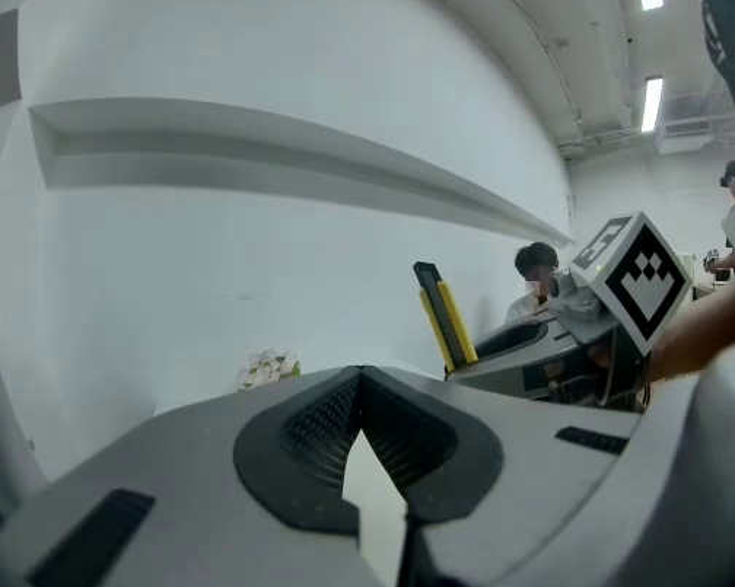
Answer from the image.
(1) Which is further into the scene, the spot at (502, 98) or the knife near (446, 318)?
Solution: Of the spot at (502, 98) and the knife near (446, 318), the more distant from the viewpoint is the spot at (502, 98).
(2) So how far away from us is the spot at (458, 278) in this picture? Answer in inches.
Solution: The spot at (458, 278) is at a depth of 40.6 in.
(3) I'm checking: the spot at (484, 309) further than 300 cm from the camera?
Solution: No.
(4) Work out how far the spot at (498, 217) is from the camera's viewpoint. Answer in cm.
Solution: The estimated depth of the spot at (498, 217) from the camera is 124.5 cm.
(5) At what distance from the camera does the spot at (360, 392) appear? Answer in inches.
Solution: From the viewpoint of this photo, the spot at (360, 392) is 4.2 in away.
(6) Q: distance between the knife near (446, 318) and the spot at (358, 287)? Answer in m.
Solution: The estimated distance from the spot at (358, 287) to the knife near (446, 318) is 0.545 m.
